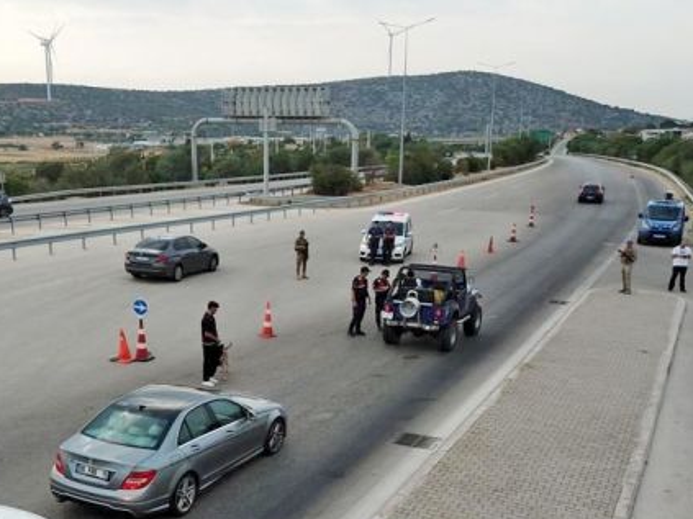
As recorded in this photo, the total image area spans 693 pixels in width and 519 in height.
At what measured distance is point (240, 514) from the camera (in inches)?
338

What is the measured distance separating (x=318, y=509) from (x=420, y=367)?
6.37 m

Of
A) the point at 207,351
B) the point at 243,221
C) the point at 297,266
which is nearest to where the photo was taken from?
the point at 207,351

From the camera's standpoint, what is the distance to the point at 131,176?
7595 cm

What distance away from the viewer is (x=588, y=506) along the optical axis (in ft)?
29.7

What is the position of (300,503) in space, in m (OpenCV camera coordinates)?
(-0.55, 2.95, 9.01)

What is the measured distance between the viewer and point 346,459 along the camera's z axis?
10.4 m

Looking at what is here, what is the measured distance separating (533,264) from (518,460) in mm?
18954

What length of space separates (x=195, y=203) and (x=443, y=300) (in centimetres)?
3687

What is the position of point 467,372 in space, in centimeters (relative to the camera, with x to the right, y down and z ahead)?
(230, 218, 1483)

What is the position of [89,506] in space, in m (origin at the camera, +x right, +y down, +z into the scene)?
(-3.03, 2.93, 8.54)

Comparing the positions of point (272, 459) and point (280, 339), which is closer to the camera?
point (272, 459)

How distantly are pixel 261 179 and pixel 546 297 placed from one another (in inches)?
2103

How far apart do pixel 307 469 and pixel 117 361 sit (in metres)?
6.15

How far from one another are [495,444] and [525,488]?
1400mm

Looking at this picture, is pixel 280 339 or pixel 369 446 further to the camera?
pixel 280 339

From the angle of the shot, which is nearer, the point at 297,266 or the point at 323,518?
the point at 323,518

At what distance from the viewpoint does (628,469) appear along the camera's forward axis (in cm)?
1016

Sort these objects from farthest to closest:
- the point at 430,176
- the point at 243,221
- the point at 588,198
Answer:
the point at 430,176 → the point at 588,198 → the point at 243,221

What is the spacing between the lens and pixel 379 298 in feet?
56.6

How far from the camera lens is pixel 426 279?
16795 mm

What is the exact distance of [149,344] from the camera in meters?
15.8

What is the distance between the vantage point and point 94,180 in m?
68.8
